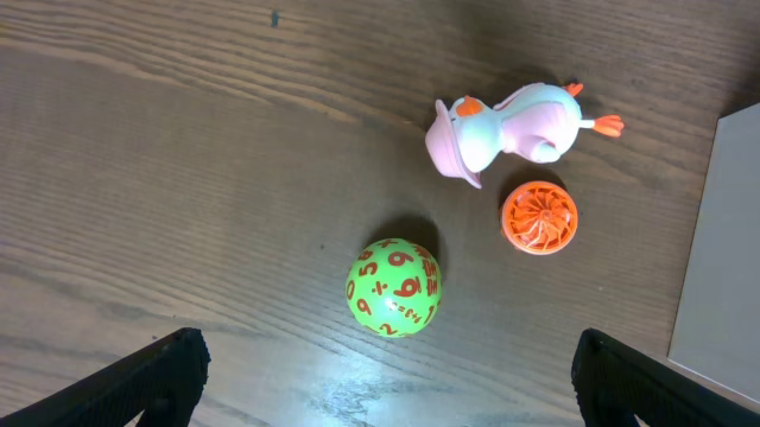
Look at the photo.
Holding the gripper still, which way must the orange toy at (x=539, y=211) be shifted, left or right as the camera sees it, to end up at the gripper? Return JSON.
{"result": "left"}
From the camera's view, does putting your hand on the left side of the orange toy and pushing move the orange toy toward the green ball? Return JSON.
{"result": "no"}
